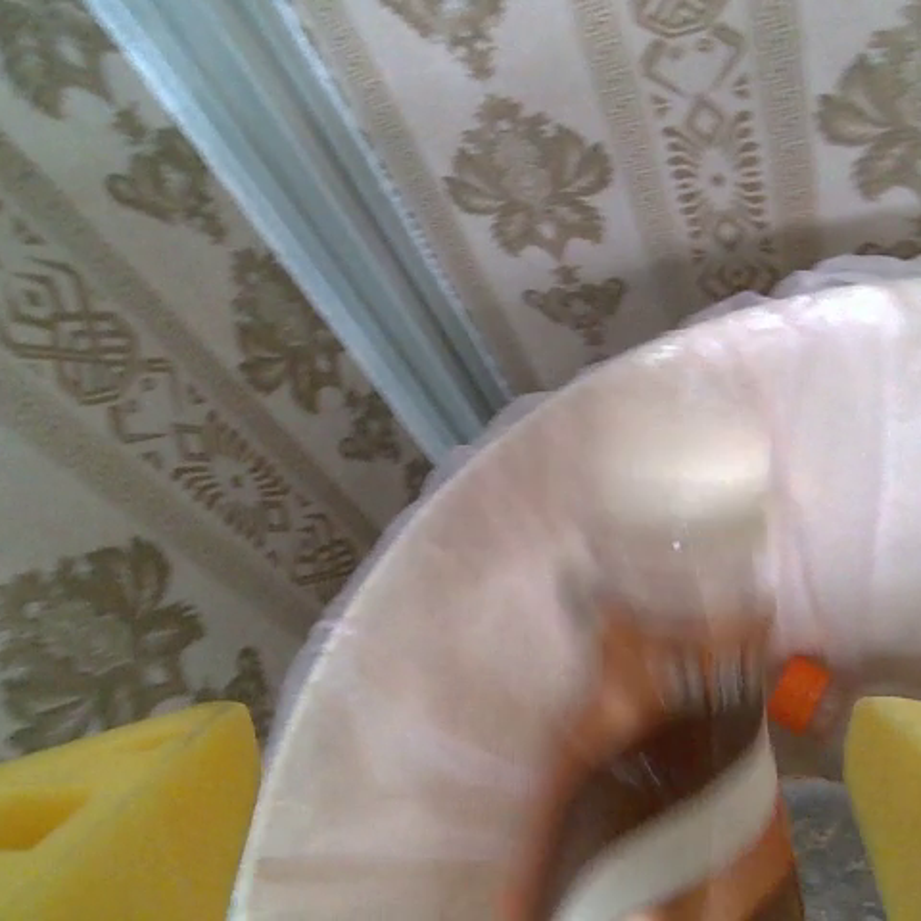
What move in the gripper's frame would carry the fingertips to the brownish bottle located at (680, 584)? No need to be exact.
Right 0.05 meters / down 0.08 meters / forward 0.15 meters.

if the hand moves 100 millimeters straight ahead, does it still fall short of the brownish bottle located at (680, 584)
Yes.

